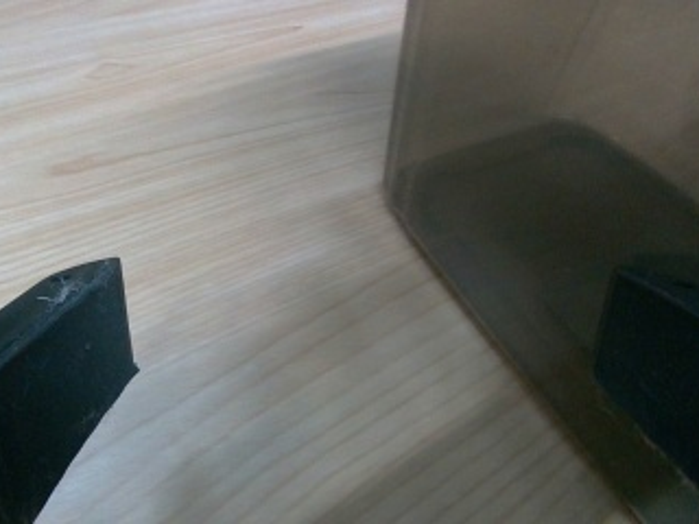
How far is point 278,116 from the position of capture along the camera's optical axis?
206 mm

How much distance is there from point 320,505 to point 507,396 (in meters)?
0.063

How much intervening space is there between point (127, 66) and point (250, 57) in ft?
0.190

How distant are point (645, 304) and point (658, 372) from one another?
11 millimetres

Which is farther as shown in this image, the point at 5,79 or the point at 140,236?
the point at 5,79

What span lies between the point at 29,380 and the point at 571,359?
0.376ft

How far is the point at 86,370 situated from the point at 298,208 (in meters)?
0.111

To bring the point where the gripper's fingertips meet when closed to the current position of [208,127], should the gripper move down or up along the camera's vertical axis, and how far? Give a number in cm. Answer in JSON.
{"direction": "up", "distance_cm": 6.4}

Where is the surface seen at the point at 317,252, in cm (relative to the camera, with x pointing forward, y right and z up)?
(16.4, -1.1, 0.3)

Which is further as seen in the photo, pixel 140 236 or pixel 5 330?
pixel 140 236

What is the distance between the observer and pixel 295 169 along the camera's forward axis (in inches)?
7.38

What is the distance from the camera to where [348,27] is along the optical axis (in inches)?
10.35

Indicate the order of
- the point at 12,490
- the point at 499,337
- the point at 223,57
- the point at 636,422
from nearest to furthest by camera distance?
the point at 12,490, the point at 636,422, the point at 499,337, the point at 223,57

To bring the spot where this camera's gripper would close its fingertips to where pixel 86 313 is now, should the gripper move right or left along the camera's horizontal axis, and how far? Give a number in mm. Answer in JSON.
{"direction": "left", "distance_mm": 43}

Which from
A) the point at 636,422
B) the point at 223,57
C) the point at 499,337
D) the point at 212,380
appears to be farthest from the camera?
the point at 223,57

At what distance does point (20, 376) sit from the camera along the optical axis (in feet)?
0.191

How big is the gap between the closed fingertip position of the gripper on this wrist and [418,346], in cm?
4.2

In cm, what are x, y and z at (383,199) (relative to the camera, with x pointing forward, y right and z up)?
(18.3, 1.3, 2.4)

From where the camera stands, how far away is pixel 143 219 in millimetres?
161

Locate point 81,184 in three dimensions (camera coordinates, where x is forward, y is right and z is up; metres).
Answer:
(0.167, -0.098, 0.028)

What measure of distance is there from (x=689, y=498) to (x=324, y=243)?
116mm

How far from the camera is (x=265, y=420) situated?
0.414 feet

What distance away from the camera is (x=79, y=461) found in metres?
0.113

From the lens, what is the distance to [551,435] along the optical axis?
136mm

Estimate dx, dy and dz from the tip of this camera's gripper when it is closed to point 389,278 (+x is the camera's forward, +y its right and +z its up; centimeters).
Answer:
(4.7, 1.2, 0.2)

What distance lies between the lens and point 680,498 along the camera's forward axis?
4.01 inches
